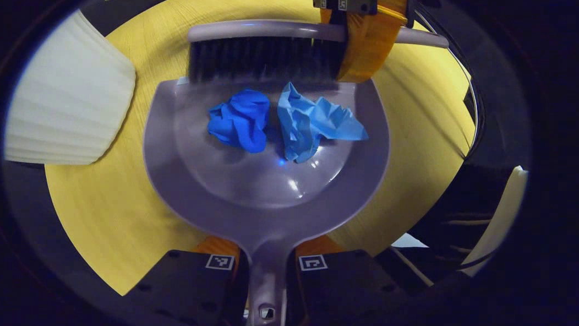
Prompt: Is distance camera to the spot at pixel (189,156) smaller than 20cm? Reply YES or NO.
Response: YES

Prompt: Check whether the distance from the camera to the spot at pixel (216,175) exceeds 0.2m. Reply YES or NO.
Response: NO

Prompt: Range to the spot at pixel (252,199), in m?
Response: Approximately 0.150m.

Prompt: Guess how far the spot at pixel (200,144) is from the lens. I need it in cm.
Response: Maybe 14.6cm.

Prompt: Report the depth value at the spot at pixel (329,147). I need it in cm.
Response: That's 16.1cm.

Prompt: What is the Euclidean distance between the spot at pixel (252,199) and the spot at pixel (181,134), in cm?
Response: Estimated: 9.4cm.

